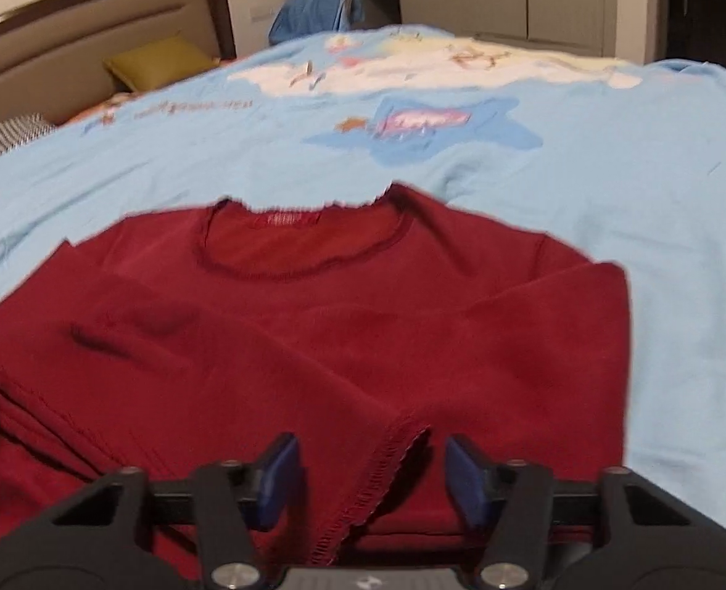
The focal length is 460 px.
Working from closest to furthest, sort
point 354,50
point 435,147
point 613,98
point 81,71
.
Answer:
point 435,147 → point 613,98 → point 354,50 → point 81,71

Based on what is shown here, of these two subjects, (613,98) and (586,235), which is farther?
(613,98)

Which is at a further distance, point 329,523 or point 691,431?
point 691,431

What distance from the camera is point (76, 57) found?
4.600ft

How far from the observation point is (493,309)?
9.03 inches

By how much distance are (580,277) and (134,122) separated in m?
0.969

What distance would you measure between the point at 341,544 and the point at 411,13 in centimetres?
297.4

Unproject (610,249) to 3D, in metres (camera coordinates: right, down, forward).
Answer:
(0.168, -0.034, 0.280)

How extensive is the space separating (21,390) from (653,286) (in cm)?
39.2

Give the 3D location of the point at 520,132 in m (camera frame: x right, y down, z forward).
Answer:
(0.179, -0.190, 0.484)

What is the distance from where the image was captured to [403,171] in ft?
1.358

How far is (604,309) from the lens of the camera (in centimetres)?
21.3

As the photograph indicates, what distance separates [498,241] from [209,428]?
202 millimetres

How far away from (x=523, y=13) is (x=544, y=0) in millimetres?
152

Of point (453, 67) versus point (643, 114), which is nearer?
point (643, 114)

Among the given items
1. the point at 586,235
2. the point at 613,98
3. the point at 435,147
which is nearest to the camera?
the point at 586,235

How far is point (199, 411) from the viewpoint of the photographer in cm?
18.2

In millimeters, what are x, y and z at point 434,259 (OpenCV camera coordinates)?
(44, -22, 280)

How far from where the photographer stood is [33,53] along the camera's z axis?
125.8 centimetres

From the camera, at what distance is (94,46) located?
1.446 m

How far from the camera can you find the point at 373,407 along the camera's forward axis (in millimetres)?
155

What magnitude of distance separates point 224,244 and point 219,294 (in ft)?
0.215

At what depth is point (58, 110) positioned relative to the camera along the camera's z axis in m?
1.408
